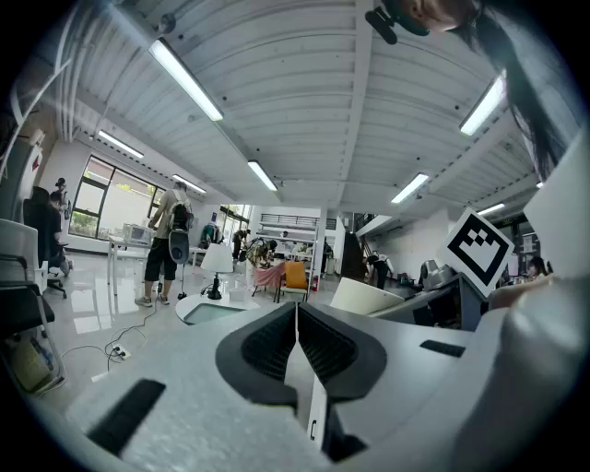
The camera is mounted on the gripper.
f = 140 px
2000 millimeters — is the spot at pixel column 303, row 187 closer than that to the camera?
No
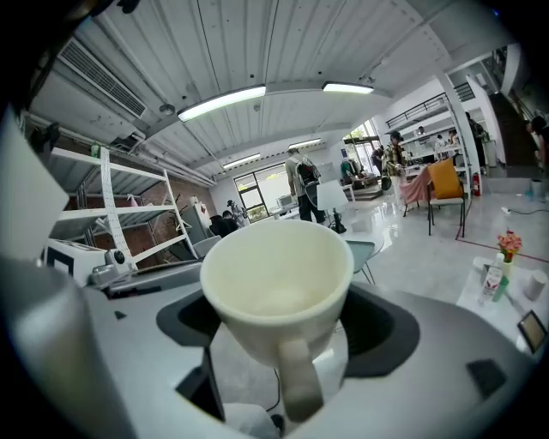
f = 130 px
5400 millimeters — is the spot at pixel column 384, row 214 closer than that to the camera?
Yes
